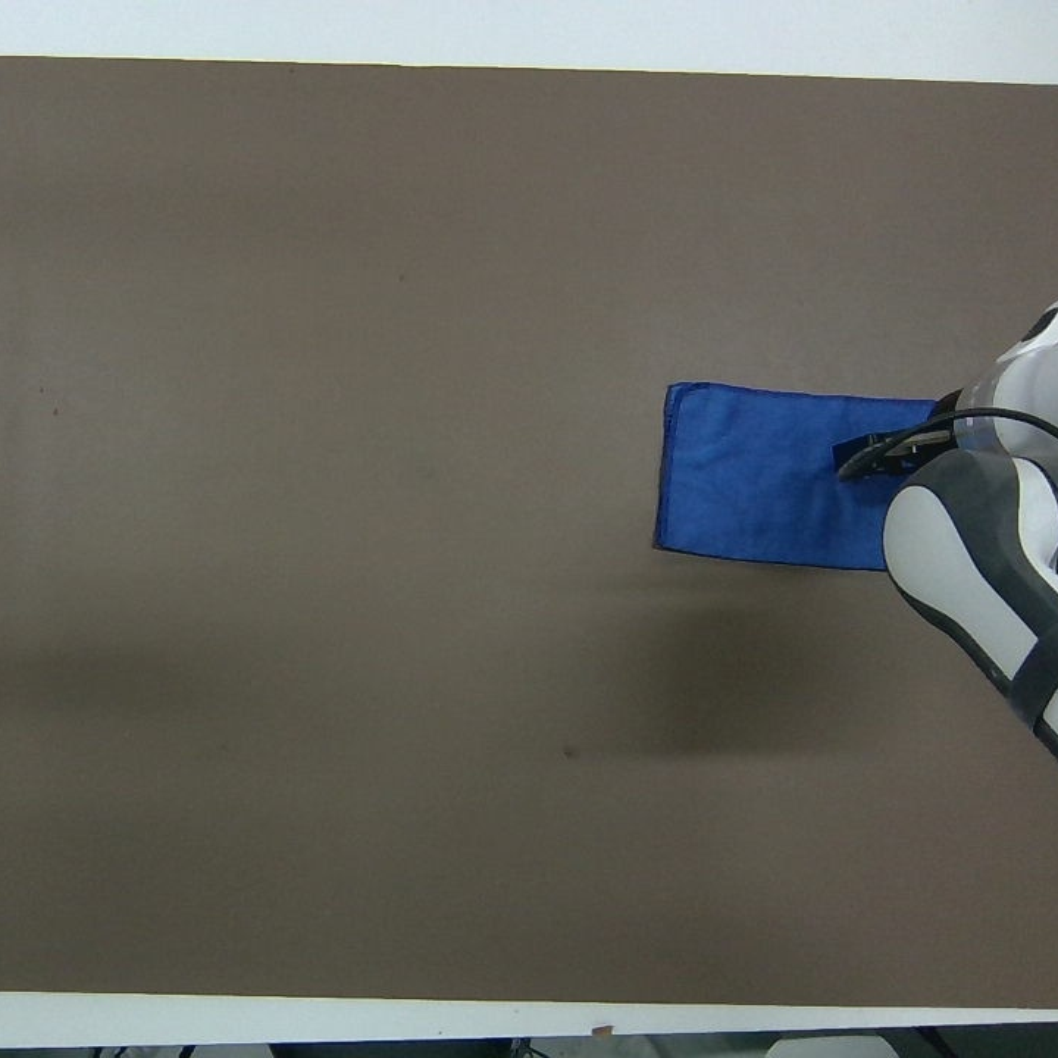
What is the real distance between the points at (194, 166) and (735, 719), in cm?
66.6
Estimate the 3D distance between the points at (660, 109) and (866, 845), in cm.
65.5
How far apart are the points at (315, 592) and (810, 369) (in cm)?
47.0
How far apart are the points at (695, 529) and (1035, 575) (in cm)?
34.2
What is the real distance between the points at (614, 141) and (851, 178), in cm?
21.0
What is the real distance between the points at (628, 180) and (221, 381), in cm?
39.8
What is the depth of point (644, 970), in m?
0.818
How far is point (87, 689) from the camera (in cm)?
84.3
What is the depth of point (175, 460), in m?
0.854
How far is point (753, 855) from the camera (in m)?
0.833
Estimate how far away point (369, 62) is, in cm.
88.6
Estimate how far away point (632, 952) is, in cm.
81.8
